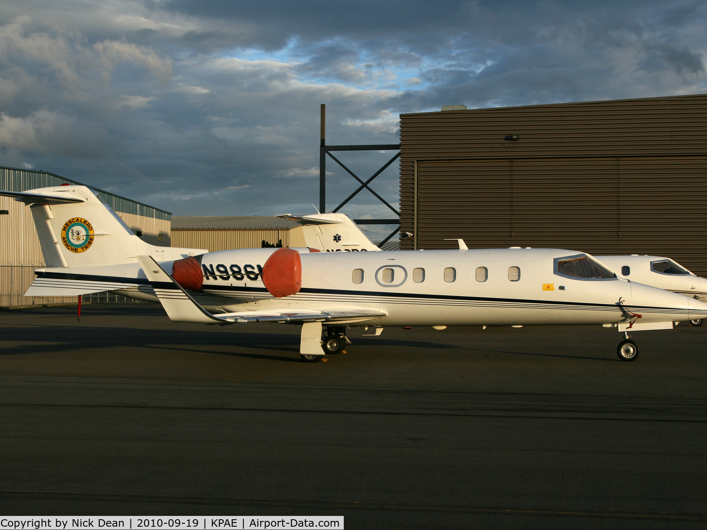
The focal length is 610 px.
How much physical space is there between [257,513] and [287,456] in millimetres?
1543

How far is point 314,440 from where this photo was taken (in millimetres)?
6913

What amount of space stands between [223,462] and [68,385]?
228 inches

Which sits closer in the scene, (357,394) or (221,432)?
(221,432)

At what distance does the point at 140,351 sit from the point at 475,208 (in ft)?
74.4

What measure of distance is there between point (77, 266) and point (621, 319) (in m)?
13.5

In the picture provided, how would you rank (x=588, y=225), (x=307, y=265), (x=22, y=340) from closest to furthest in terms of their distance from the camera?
(x=307, y=265) < (x=22, y=340) < (x=588, y=225)

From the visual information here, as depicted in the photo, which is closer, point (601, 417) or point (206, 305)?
point (601, 417)

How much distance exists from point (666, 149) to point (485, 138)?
30.6ft

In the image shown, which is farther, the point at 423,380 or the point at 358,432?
the point at 423,380

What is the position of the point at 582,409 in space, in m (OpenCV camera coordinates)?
(3.15, 2.00, 8.56)

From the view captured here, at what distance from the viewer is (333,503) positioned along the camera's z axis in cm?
495

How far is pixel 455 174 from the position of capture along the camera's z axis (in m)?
34.4

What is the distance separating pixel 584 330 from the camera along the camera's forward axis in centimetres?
2247

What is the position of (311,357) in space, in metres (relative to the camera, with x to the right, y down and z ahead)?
(-0.94, 2.05, 13.58)

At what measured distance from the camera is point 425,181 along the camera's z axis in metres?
34.7

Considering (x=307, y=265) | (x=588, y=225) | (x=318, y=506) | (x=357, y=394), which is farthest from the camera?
(x=588, y=225)

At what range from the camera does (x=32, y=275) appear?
38.6 m

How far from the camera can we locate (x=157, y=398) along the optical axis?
9.44m

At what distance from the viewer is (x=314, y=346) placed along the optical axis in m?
13.4

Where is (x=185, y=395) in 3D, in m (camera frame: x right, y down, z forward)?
(-2.66, 2.07, 9.67)

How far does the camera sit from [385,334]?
2064 centimetres

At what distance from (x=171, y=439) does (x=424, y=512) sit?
11.2ft
